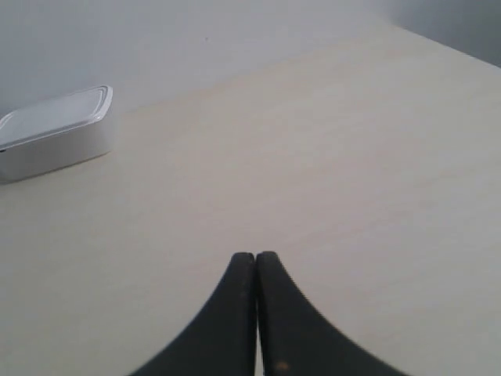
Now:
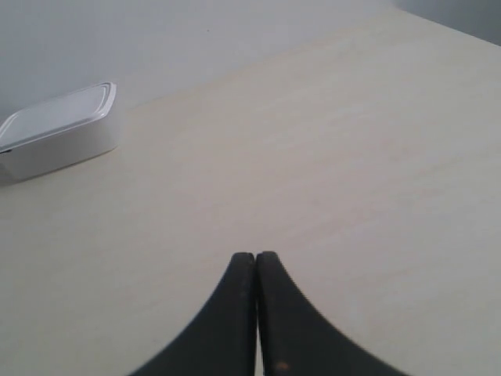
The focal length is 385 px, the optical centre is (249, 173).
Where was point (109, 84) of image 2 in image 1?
[106, 87]
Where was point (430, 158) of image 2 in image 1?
[424, 167]
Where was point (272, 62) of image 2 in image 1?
[269, 69]
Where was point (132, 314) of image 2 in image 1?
[128, 317]
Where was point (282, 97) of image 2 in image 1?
[279, 104]
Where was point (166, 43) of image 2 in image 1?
[164, 48]
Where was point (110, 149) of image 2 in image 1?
[106, 152]
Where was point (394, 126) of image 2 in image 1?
[390, 135]
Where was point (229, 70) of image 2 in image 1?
[226, 77]
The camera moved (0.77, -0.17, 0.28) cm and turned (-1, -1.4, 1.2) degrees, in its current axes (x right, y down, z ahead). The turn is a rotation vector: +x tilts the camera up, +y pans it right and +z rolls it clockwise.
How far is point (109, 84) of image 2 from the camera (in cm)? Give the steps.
In image 1: (106, 87)
Lens distortion: small
Corrected for the turn = (106, 87) rotated by (1, 1.4, -1.2) degrees = (114, 84)
Shift in x = 114 − 109 = 5 px, too small to triangulate
Estimated depth ≈ 63.0 cm
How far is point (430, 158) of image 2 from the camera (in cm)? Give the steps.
In image 1: (424, 167)
Lens distortion: small
Corrected for the turn = (424, 167) rotated by (1, 1.4, -1.2) degrees = (435, 156)
Shift in x = 435 − 430 = 5 px, too small to triangulate
Estimated depth ≈ 38.1 cm
